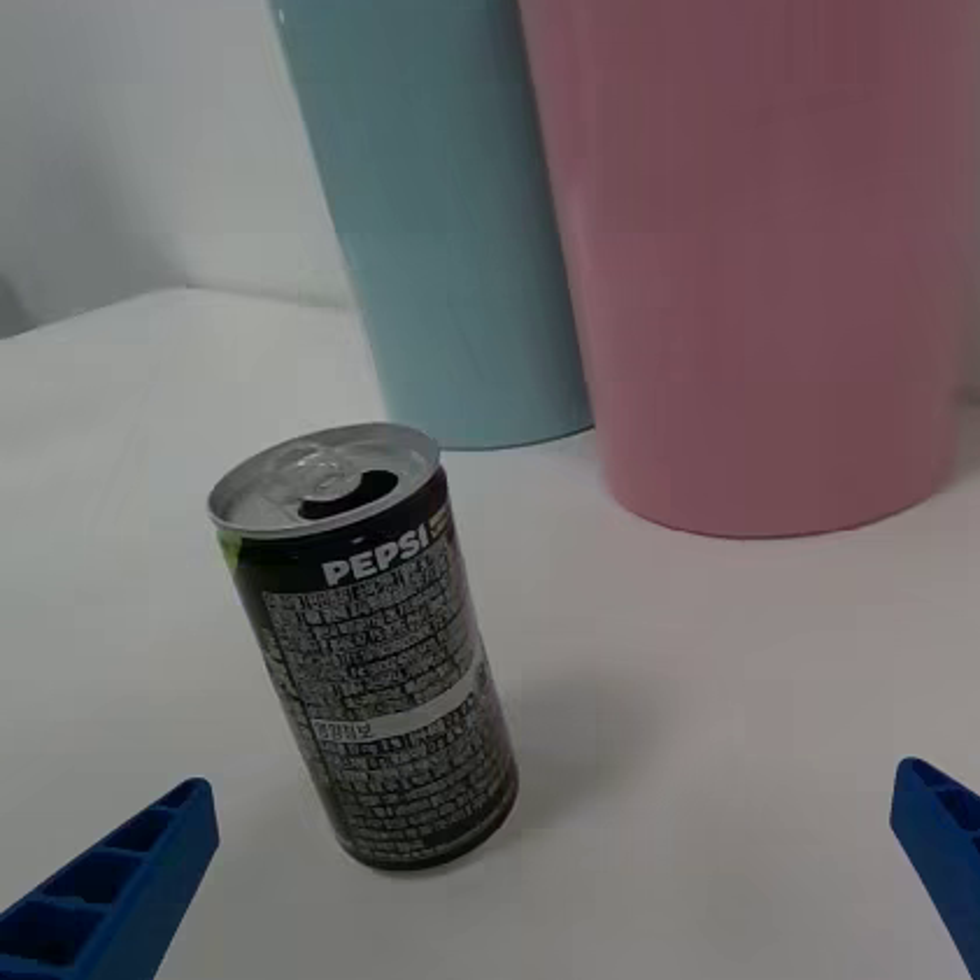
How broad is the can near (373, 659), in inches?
1.9 in
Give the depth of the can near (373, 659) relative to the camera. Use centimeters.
19.9 cm
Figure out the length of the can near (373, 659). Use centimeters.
11.2 cm
